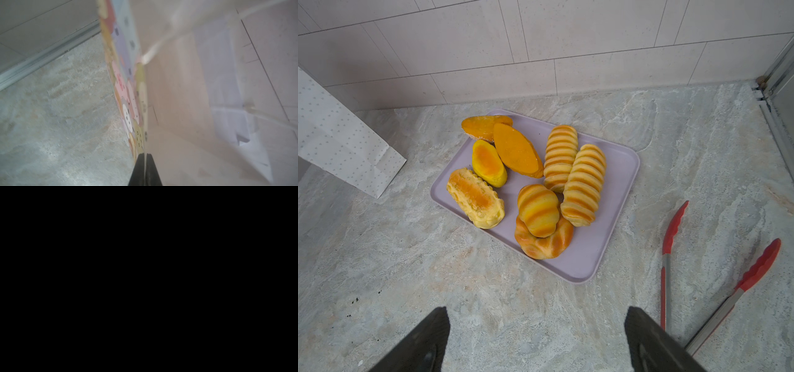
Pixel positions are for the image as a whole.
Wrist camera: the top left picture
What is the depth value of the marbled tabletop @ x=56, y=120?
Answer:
Looks like 27.6 centimetres.
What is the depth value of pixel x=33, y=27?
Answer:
Looks like 21.7 centimetres.
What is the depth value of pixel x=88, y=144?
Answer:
Looks like 29.7 centimetres.
